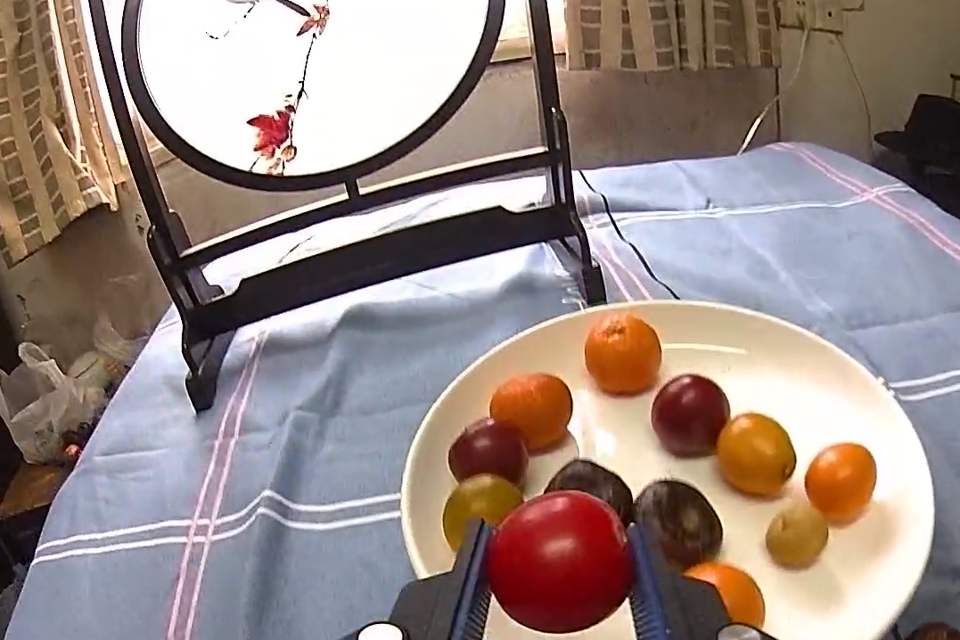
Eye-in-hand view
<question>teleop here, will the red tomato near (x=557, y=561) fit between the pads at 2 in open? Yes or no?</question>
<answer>yes</answer>
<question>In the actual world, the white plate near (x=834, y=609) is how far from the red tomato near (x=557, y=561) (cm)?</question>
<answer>16.4</answer>
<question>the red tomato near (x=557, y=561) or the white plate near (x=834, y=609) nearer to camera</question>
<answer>red tomato</answer>
